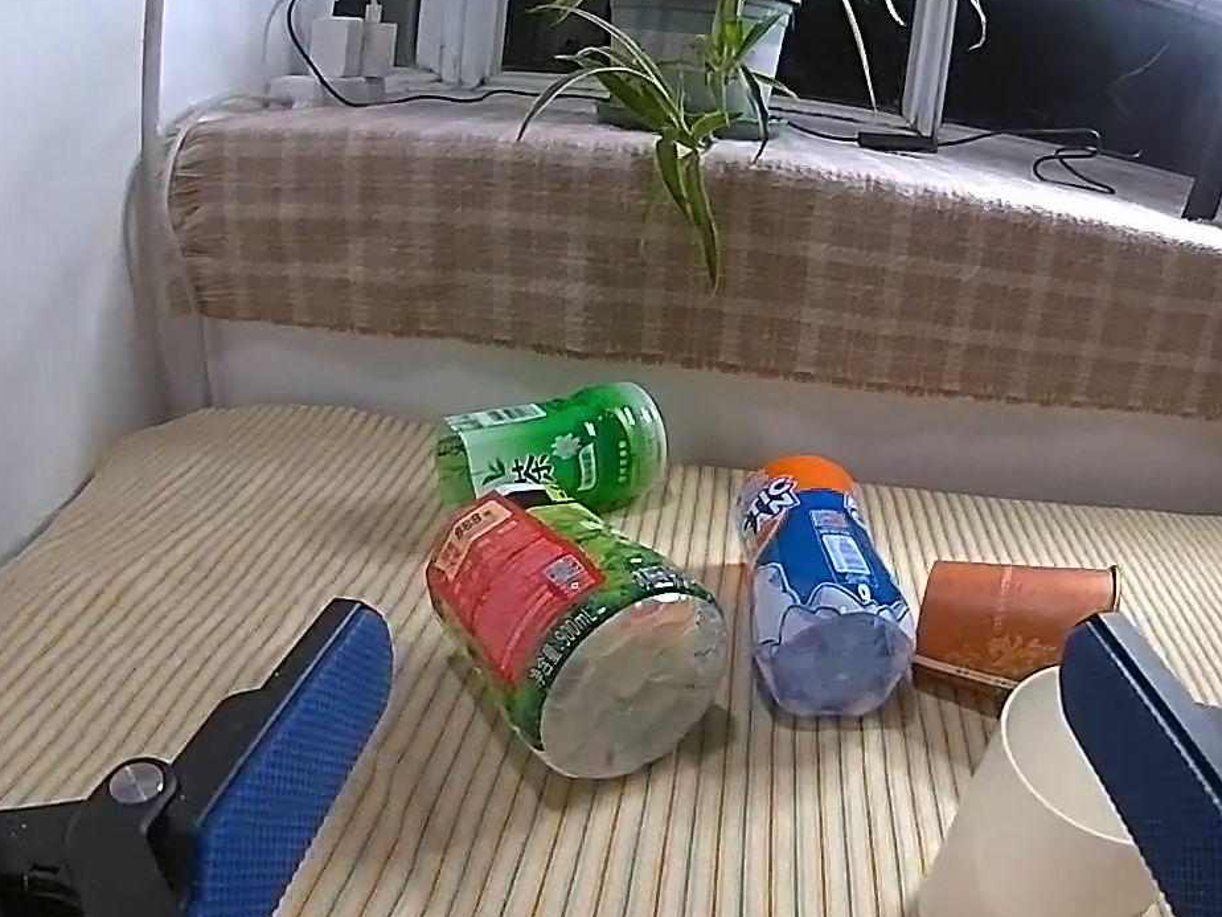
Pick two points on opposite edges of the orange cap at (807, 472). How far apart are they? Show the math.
Actual size: about 4.2 cm
Opposite edges: (763, 468), (848, 476)
Apparent size = sqrt((848 - 763)^2 + (476 - 468)^2) = 85 px
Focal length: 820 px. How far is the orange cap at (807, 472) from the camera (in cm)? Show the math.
Depth = focal length * actual size / apparent size = 820 * 4.2 / 85 = 40.5 cm
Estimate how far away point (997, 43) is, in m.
1.166
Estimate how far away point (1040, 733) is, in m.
0.219
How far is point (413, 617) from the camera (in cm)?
34.8
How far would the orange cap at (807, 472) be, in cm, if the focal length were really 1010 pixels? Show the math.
Depth = focal length * actual size / apparent size = 1010 * 4.2 / 85 = 49.9 cm
